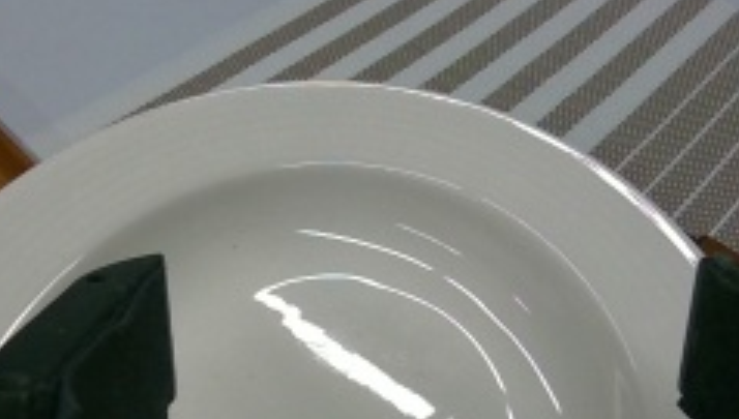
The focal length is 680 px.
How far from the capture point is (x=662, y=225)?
0.584 feet

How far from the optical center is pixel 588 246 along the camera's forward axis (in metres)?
0.179

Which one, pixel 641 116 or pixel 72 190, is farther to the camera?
pixel 641 116

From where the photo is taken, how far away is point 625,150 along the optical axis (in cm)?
24.5

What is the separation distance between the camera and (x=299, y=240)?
20.0 centimetres

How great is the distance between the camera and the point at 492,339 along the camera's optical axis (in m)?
0.182

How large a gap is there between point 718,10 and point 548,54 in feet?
0.286

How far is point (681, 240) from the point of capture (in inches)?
6.88

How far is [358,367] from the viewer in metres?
0.180

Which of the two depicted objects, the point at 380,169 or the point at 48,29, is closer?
the point at 380,169

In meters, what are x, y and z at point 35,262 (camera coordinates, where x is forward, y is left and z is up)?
(0.173, 0.086, -0.014)

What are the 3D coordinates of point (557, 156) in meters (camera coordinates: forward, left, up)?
(0.195, -0.054, 0.015)

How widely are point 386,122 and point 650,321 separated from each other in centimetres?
9.4

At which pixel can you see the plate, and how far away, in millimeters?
(330, 268), 197 millimeters

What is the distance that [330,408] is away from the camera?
0.174 meters

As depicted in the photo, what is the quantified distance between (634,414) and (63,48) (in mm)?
254

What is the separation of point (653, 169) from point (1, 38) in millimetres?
264
